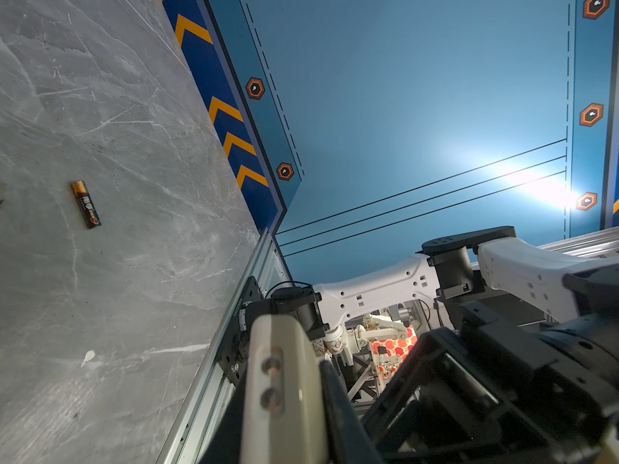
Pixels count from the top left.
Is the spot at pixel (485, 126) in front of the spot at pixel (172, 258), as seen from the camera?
no
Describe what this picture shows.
A small black and copper-coloured battery lies on a grey marbled surface, with white and black robot arm parts nearby and a blue panel with yellow chevrons behind.
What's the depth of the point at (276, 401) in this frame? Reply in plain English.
As far as I can tell, the point at (276, 401) is 2.5 inches from the camera.
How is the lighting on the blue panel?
Bright, with a strong white glare
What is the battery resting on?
The battery is on a grey marbled surface.
